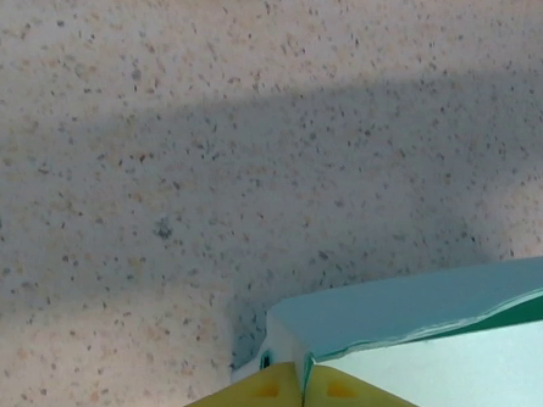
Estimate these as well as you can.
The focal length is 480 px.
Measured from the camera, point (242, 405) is 0.073 m away.
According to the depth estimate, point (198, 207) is 0.212 m from the camera.
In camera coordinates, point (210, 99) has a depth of 0.225 m.
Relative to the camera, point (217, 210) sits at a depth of 0.213 m.
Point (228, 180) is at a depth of 0.218 m.
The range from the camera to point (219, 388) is 0.197 m.
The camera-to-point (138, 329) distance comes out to 0.195 m.
